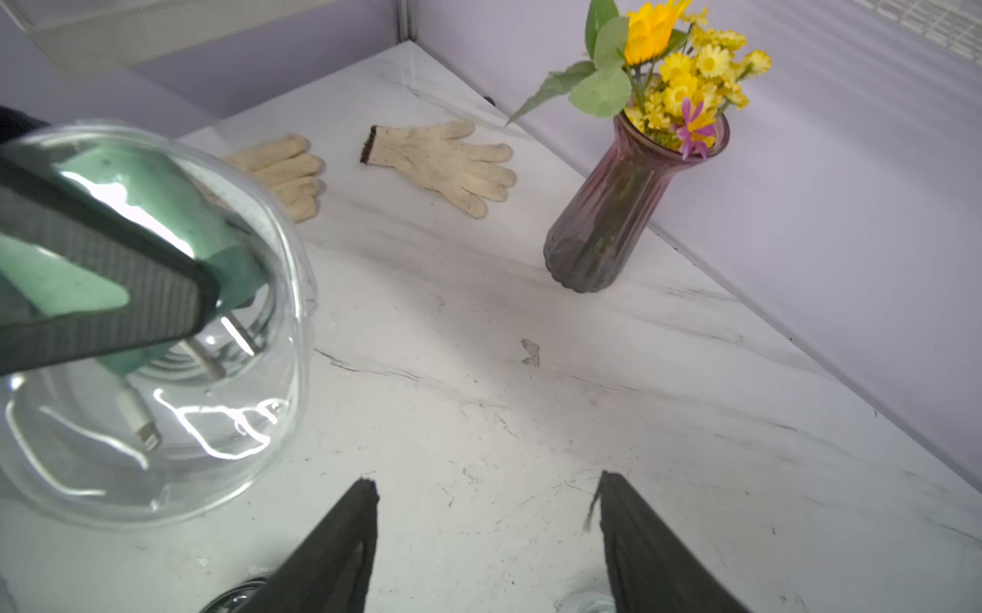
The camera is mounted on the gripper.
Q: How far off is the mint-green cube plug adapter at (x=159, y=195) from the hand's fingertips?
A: Roughly 113 mm.
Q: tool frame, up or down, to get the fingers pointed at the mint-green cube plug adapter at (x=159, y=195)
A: Up.
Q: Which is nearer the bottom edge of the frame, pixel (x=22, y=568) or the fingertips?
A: Pixel (x=22, y=568).
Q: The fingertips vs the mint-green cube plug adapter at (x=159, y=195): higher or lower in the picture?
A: Lower.
